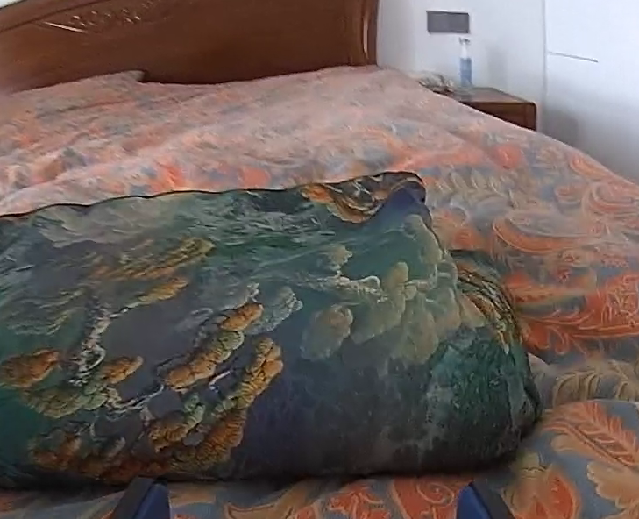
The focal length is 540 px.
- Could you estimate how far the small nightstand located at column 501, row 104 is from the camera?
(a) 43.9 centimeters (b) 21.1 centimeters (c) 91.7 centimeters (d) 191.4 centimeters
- (d) 191.4 centimeters
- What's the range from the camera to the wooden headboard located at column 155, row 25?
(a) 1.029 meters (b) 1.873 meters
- (b) 1.873 meters
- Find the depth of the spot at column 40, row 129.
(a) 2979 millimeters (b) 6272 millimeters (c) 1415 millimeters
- (c) 1415 millimeters
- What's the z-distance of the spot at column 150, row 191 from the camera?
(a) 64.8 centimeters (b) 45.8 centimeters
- (a) 64.8 centimeters
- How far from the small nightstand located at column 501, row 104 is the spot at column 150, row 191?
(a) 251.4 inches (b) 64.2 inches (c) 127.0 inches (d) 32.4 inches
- (b) 64.2 inches
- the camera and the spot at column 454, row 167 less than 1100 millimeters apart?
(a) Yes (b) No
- (a) Yes
